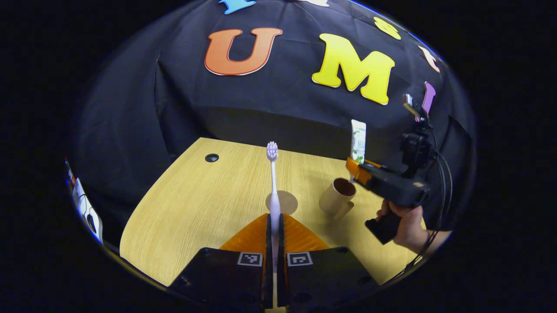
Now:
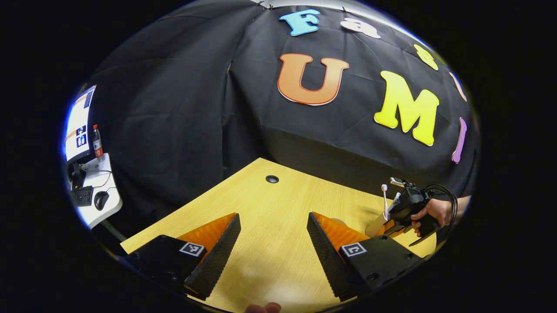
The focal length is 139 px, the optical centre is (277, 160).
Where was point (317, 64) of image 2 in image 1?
[247, 35]
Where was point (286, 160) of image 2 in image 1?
[225, 134]
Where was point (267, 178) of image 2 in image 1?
[207, 158]
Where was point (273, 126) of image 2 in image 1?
[204, 104]
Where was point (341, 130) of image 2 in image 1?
[275, 95]
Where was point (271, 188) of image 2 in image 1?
[211, 167]
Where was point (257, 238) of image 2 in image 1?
[202, 225]
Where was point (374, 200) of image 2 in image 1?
[327, 163]
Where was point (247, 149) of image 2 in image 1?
[188, 132]
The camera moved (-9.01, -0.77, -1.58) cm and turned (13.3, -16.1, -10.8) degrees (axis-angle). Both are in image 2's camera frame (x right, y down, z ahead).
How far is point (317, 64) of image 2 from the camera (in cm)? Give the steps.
Match in image 1: (247, 35)
Lens distortion: too large to triangulate
Depth by eye ≈ 44.9 cm
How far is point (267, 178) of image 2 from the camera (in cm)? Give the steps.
Match in image 1: (207, 158)
Lens distortion: too large to triangulate
Depth by eye ≈ 54.1 cm
